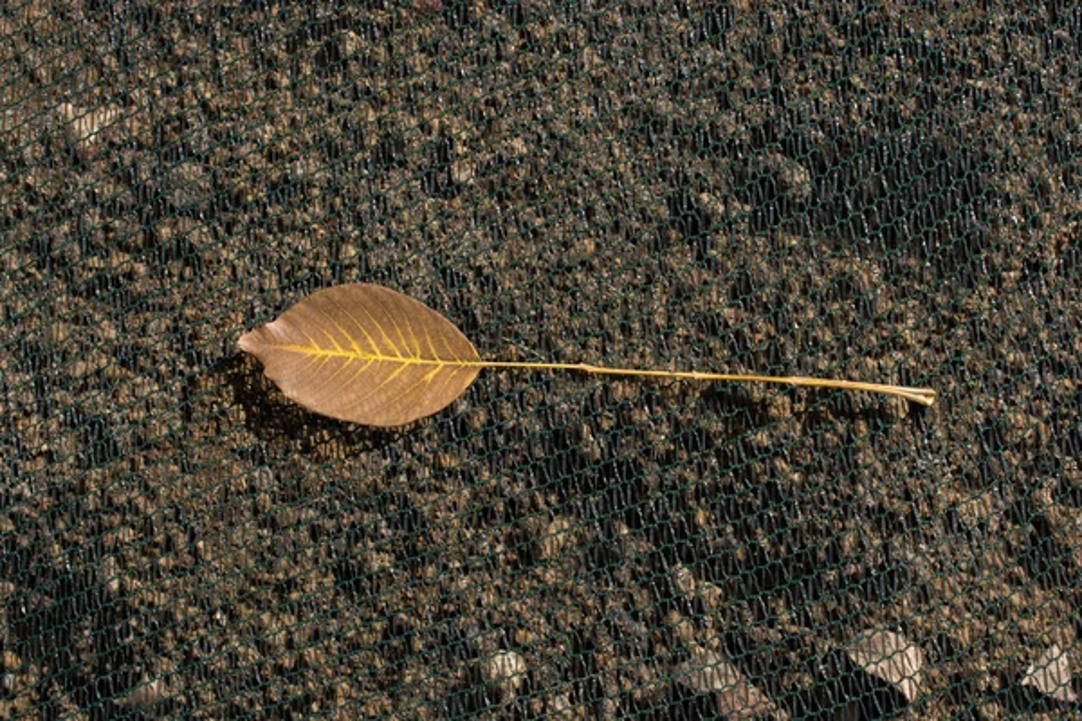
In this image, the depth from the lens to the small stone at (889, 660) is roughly 38.6 centimeters.
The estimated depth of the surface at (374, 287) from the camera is 39.2 centimeters.
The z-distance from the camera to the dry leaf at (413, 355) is 38.9 centimeters.
